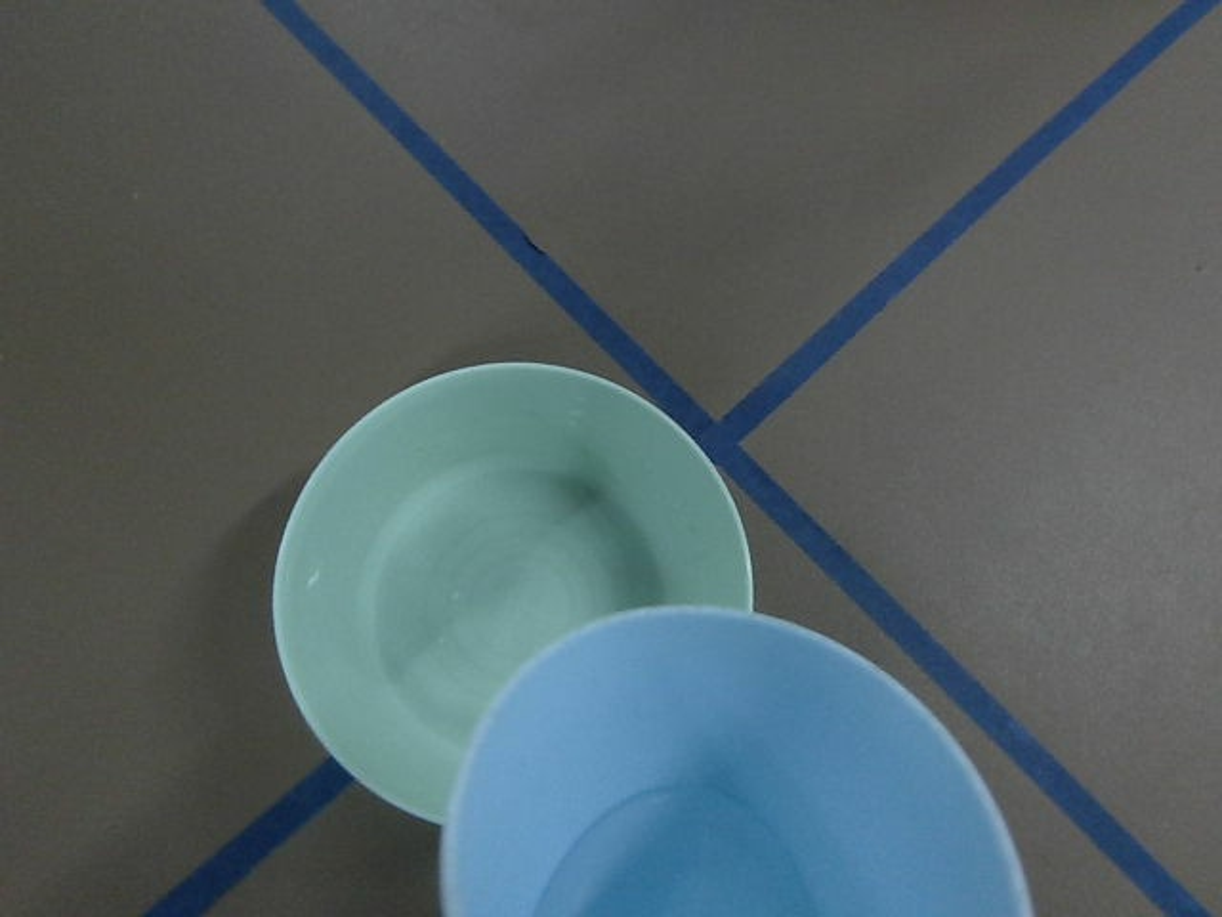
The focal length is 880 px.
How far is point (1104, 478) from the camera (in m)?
0.295
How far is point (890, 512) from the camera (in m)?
0.285
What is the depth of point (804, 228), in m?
0.322
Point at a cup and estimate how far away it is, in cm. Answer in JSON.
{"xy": [510, 505], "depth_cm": 27.0}
